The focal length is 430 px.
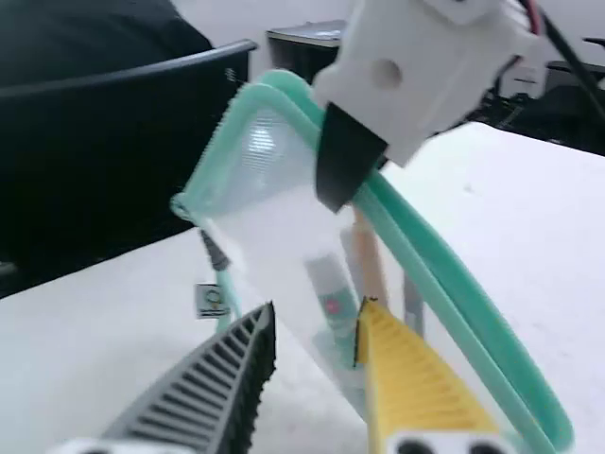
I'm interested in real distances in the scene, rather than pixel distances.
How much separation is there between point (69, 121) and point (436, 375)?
2.214 feet

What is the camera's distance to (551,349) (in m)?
0.333

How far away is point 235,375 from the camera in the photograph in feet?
0.319

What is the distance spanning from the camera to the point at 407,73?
0.123 metres

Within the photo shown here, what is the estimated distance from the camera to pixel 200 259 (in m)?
0.454

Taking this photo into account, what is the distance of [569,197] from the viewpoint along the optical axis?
527mm

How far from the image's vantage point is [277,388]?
30.9 centimetres

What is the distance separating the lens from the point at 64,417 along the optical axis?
0.310 meters

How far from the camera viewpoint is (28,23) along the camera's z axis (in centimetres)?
66.9

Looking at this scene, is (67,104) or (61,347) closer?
(61,347)

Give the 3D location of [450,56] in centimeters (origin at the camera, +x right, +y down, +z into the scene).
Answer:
(4.0, -4.6, 11.5)

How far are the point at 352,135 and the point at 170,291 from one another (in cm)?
31.6

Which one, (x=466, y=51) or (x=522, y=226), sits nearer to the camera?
(x=466, y=51)

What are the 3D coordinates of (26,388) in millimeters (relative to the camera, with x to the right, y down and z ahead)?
(-217, 125, 336)

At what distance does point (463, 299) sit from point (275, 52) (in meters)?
2.557

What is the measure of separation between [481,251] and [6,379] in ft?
1.471

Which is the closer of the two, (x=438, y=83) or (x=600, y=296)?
(x=438, y=83)
